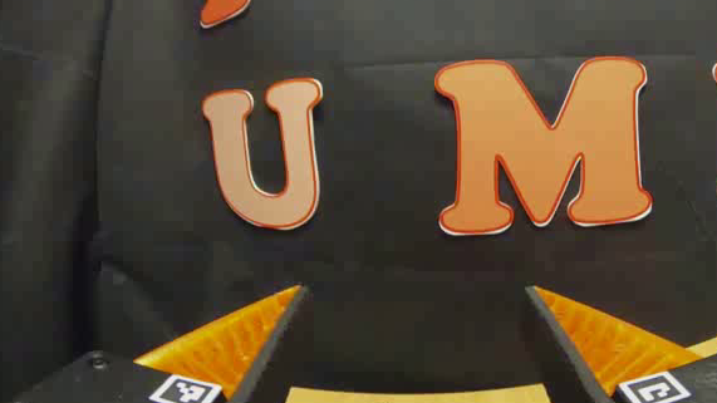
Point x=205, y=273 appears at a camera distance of 89.4 cm.
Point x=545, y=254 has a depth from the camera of 63.3 cm.
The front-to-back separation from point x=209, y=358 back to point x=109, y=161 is 85.0 cm.
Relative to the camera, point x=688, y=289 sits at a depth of 47.9 cm.
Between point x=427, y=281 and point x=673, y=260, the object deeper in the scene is point x=427, y=281.
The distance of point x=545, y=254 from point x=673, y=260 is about 22.4 cm.
